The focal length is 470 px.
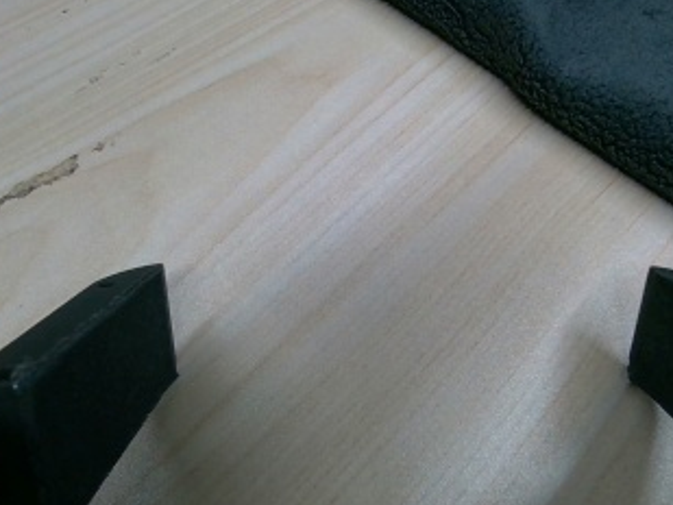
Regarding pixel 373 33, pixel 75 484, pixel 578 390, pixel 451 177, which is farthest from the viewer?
pixel 373 33

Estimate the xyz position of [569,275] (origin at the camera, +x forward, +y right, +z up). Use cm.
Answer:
(10.4, 5.3, -0.5)

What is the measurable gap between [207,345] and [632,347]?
0.088m

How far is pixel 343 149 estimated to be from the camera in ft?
0.403

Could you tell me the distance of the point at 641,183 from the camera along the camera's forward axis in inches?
4.49

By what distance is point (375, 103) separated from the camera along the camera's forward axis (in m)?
0.129

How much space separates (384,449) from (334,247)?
0.147 ft

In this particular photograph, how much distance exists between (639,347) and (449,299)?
1.47 inches

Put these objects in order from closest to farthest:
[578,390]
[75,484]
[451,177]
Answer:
1. [75,484]
2. [578,390]
3. [451,177]

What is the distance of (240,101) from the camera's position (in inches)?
5.17

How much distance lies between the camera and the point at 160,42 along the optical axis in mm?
143

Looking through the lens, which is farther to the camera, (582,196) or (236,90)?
(236,90)

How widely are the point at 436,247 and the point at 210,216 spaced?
54 millimetres

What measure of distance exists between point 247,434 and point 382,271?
0.144 ft

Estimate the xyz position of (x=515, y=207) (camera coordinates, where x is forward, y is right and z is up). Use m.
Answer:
(0.113, 0.043, 0.011)

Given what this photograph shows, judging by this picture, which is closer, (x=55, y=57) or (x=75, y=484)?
(x=75, y=484)

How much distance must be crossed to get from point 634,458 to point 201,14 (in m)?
0.163

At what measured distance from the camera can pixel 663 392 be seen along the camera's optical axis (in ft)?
0.252

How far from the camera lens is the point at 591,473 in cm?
8.6

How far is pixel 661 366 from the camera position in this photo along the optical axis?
0.249 ft

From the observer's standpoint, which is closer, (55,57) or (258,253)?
(258,253)

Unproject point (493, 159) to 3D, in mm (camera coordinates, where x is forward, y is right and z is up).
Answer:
(119, 40, 24)

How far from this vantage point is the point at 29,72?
0.458ft
